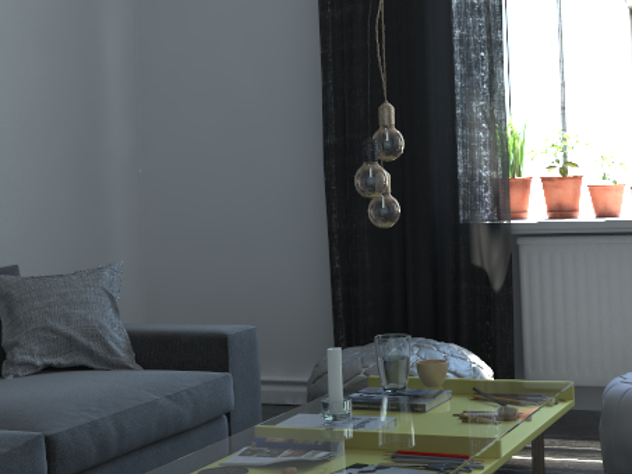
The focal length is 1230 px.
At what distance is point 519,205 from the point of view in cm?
513

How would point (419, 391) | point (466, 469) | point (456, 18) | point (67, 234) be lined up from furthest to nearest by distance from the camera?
point (419, 391) → point (67, 234) → point (456, 18) → point (466, 469)

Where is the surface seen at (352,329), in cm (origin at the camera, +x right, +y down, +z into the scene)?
(15, 38, 509)

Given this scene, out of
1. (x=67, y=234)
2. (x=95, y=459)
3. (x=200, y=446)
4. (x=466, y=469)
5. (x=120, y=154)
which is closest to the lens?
(x=466, y=469)

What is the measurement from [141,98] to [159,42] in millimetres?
271

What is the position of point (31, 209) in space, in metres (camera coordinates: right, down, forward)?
(-1.13, -0.11, 4.99)

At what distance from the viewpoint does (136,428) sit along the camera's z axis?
3.51m

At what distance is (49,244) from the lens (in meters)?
5.10

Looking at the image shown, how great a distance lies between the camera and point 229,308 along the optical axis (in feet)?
18.2

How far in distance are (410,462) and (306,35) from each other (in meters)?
4.70

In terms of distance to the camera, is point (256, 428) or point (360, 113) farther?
point (256, 428)

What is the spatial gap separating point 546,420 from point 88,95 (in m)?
2.93

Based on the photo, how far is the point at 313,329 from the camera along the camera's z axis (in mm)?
5364

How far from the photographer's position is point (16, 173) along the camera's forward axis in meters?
4.90

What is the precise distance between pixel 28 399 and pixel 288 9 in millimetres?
2408

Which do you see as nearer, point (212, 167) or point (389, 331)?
point (389, 331)

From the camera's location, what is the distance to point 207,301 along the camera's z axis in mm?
5577

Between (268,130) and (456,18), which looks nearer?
(456,18)

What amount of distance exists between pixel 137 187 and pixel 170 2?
33.9 inches

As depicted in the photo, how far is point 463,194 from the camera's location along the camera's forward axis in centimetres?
491

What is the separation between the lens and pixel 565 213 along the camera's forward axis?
5036 millimetres

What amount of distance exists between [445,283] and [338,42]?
1.10 metres

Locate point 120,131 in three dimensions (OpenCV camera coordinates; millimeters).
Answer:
(-875, -476, 5552)
